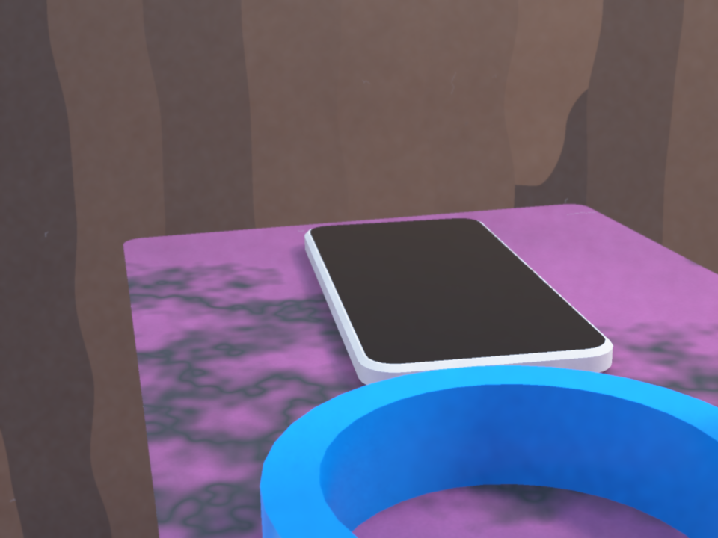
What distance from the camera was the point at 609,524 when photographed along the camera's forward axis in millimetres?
217

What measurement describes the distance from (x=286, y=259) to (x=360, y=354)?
0.391 ft

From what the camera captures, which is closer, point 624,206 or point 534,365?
point 534,365

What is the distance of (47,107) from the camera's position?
20.40 inches

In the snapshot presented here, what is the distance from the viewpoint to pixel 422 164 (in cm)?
56.3

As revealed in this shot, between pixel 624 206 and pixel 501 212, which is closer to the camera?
pixel 501 212

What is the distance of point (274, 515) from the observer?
17.6 centimetres

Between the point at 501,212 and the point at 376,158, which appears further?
the point at 376,158

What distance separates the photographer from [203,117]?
0.53 meters

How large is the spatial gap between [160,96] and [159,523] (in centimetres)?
34.2

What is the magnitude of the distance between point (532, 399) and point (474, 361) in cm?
5.5

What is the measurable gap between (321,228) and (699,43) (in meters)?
0.28

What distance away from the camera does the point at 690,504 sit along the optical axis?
20.9 centimetres

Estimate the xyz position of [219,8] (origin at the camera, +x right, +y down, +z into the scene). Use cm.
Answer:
(-6.9, -12.8, 52.0)

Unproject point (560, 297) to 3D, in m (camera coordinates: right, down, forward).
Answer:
(0.063, 0.009, 0.328)

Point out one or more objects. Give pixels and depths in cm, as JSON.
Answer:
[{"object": "phone", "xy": [444, 301], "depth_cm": 32.6}]

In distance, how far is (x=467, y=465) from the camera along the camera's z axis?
0.23 m

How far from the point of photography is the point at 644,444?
8.54 inches
